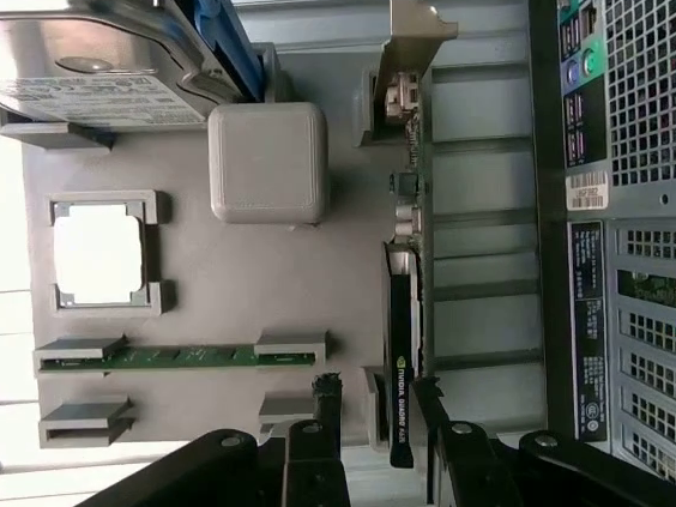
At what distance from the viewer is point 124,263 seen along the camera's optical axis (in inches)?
9.49

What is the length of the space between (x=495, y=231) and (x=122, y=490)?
0.732ft

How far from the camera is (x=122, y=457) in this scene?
271mm

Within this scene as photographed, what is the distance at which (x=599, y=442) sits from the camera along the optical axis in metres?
0.249

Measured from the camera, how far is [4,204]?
0.261 m

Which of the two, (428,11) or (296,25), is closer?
(428,11)

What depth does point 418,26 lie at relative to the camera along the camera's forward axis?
13.2 centimetres

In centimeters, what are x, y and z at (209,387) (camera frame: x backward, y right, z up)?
(-26.0, -7.1, -7.4)

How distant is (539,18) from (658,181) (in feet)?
0.370

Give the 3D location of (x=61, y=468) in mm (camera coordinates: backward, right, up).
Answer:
(-273, -159, -124)

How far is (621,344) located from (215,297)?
213 mm

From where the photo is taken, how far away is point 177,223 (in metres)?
0.255

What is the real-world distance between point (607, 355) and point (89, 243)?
10.85 inches

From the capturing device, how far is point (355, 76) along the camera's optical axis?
9.86 inches

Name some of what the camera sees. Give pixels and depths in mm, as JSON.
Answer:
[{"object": "green memory stick", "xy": [189, 356], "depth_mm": 242}, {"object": "grey block", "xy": [266, 161], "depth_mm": 114}, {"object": "square CPU chip", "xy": [101, 255], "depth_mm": 240}, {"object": "silver hard drive", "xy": [89, 60], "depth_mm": 141}, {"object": "grey fixture", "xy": [266, 275], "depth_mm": 257}, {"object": "gpu", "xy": [404, 323], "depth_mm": 183}]

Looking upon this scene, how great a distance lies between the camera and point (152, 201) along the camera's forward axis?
0.797 feet

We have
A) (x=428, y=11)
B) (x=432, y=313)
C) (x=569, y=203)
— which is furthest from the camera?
(x=432, y=313)

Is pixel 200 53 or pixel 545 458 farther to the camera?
pixel 200 53
